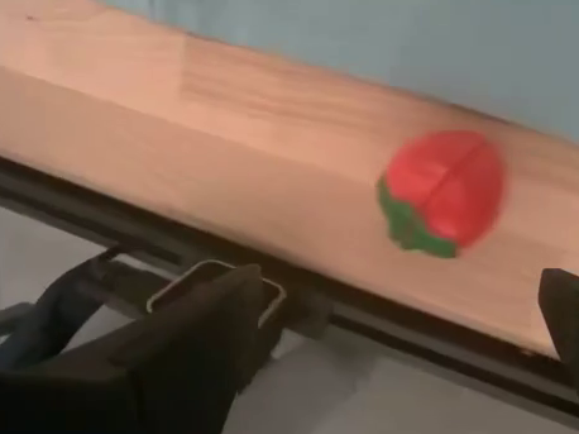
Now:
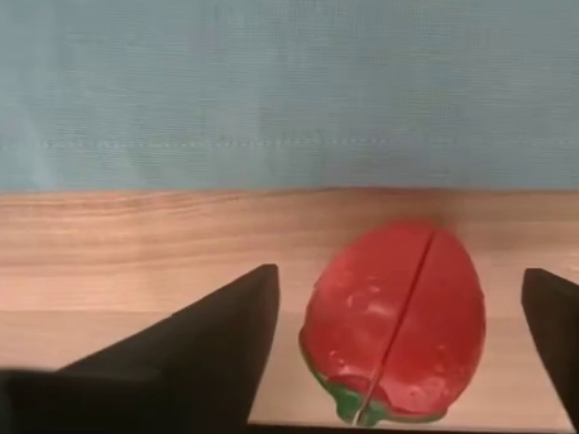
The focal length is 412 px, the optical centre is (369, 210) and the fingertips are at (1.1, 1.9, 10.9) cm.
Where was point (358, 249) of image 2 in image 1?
[432, 139]
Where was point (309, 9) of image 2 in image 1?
out of view
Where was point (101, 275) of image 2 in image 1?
[246, 117]
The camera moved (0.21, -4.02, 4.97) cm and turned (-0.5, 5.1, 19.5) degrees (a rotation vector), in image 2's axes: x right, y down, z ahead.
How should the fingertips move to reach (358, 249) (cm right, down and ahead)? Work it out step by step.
In image 1: (432, 139)
Lens distortion: small
Corrected for the turn = (432, 139) rotated by (0.5, -5.1, -19.5) degrees = (368, 125)
Parallax in y = 125 - 249 = -124 px
Pixels from centre = 125 - 210 = -85 px
Depth = (focal length · move down - pixels from centre · move ahead) / parallax = (412 · (-4.02) - (-85) · 4.97) / (-124) = (-1656.24 - (-422.45)) / (-124) = -1233.79 / (-124) = 9.9 cm
Right of the camera = (x - centre x) · depth / focal length = (358 - 369) · 9.9 / 412 = -0.3 cm
Down from the camera = (y - centre y) · depth / focal length = (249 - 210) · 9.9 / 412 = 0.9 cm
Offset = (right, down, depth) - fingertips = (-0.3, 0.9, 9.9) - (1.1, 1.9, 10.9) = (-1.4, -1.0, -1.0) cm
Between the fingers? maybe
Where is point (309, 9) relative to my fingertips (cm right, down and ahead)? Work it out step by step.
In image 1: out of view, so can't triangulate
Depth ≈ 9.4 cm
Right of the camera = (x - centre x) · depth / focal length = (309 - 369) · 9.4 / 412 = -1.4 cm
Down from the camera = (y - centre y) · depth / focal length = (9 - 210) · 9.4 / 412 = -4.6 cm
Offset = (right, down, depth) - fingertips = (-1.4, -4.6, 9.4) - (1.1, 1.9, 10.9) = (-2.5, -6.5, -1.5) cm
Between the fingers? no
